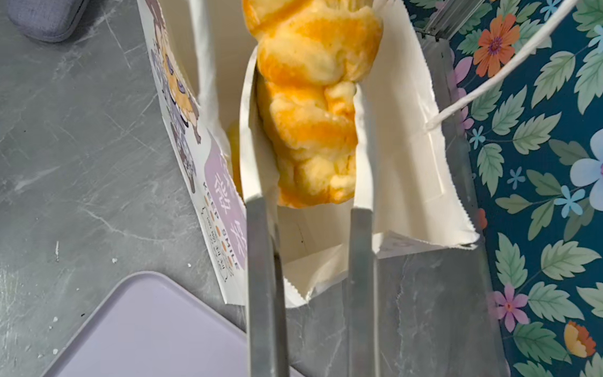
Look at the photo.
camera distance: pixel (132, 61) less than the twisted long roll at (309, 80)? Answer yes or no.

No.

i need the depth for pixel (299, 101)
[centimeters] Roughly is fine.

12 cm, roughly.

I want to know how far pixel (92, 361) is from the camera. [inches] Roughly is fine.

About 13 in.

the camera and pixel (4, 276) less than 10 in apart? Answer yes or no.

No.

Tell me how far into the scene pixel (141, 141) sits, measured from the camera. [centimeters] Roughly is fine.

It's roughly 43 cm from the lens.

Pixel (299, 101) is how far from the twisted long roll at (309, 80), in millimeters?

They're about 7 mm apart.

